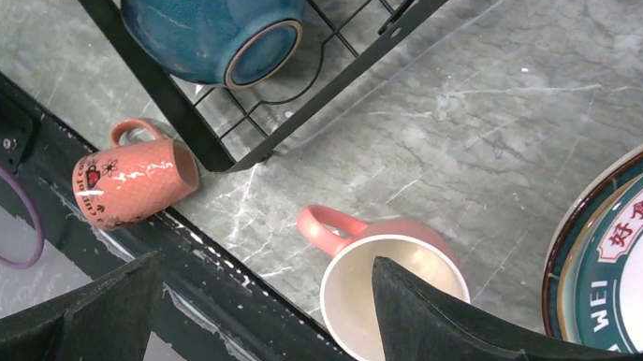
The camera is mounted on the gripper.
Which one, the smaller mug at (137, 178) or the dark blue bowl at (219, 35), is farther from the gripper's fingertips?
the smaller mug
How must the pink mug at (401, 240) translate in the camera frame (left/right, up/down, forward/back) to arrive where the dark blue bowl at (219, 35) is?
10 cm to the left; 12 cm up; 1 cm back
